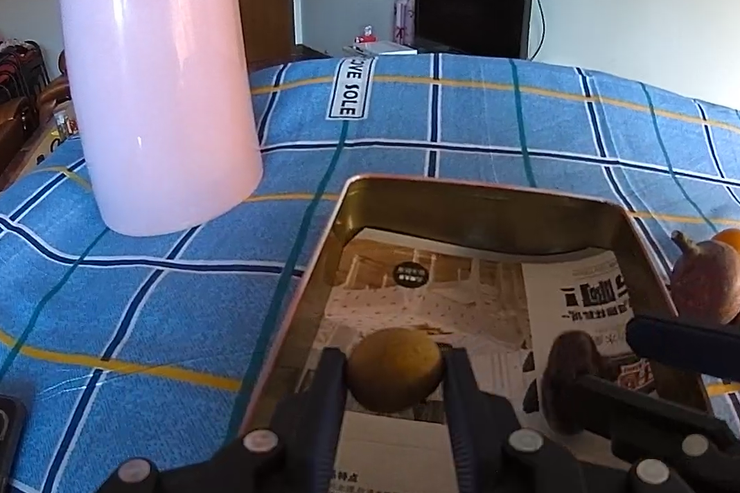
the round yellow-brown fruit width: 2.5 centimetres
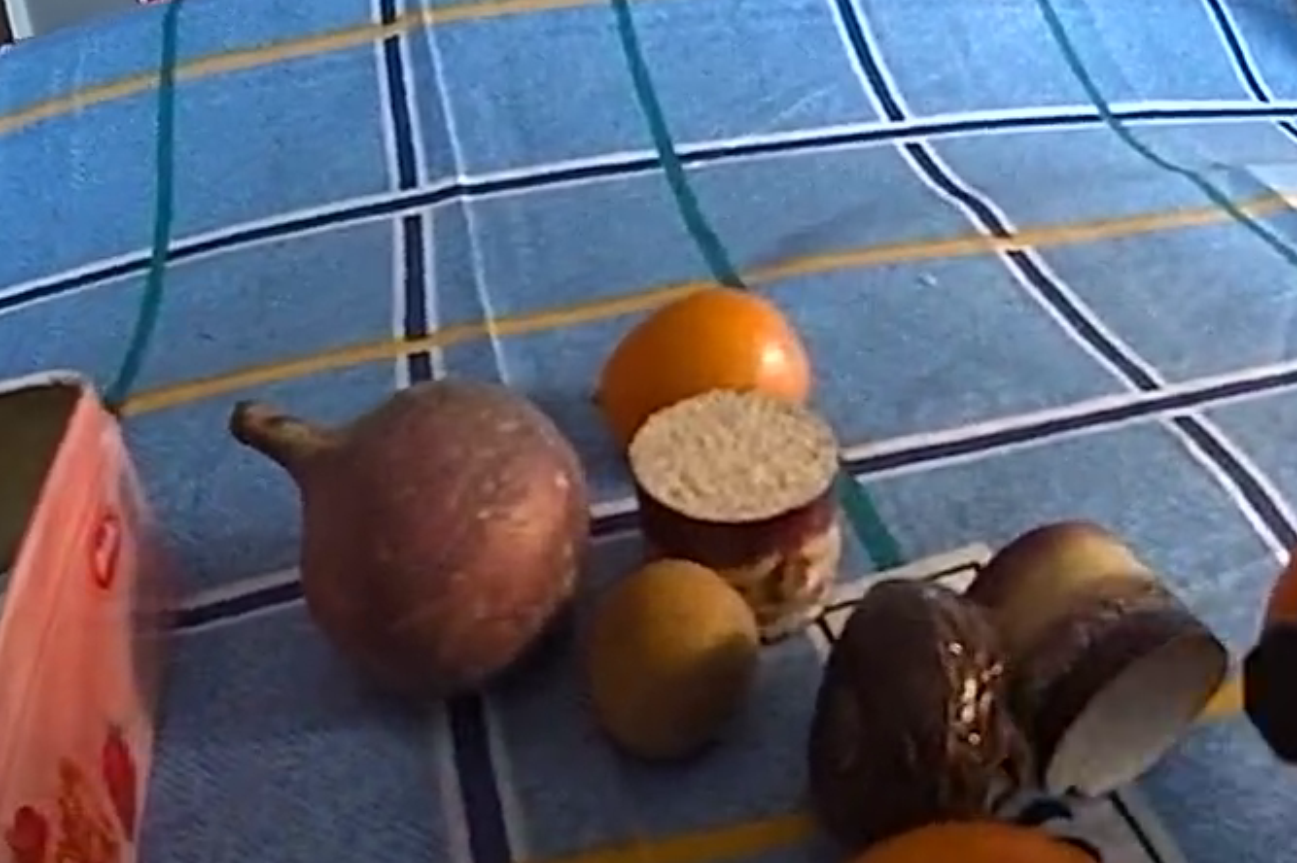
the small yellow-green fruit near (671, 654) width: 2.6 centimetres
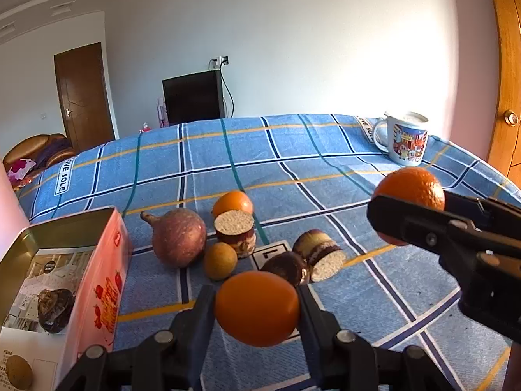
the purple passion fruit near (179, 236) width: 4.6 centimetres
